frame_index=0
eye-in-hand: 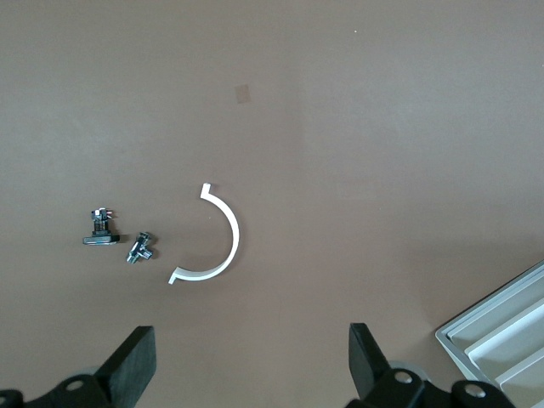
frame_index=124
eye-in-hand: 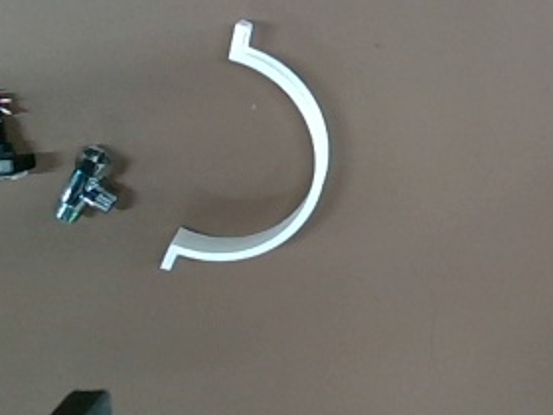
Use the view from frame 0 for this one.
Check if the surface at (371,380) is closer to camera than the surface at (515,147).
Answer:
Yes
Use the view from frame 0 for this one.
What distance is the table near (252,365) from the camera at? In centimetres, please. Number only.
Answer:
63.9
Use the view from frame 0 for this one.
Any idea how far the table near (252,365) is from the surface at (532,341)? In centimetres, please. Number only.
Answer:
47.4
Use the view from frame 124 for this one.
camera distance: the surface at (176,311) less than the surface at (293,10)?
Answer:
No
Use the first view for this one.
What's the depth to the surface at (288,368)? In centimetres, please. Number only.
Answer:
64.0
